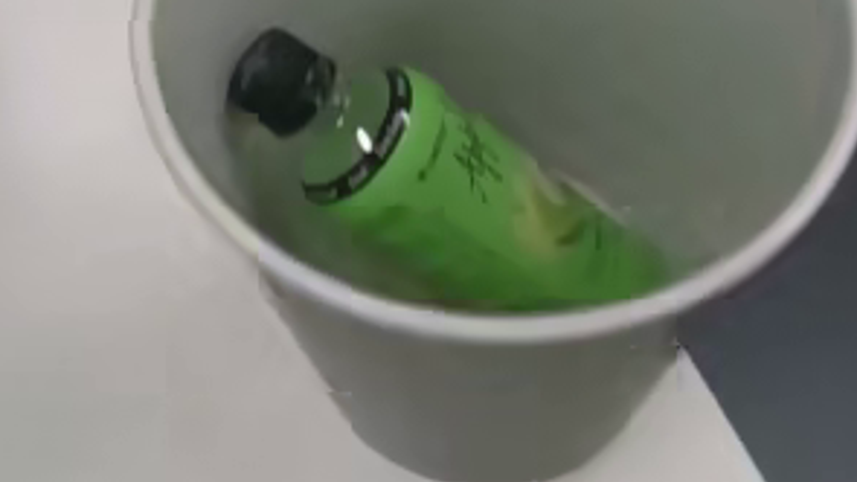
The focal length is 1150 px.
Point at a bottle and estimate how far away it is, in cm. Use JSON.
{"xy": [402, 169], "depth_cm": 40.1}
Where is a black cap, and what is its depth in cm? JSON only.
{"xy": [280, 79], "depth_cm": 39.6}
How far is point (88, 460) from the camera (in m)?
0.490
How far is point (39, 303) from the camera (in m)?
0.524
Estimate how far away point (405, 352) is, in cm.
29.7
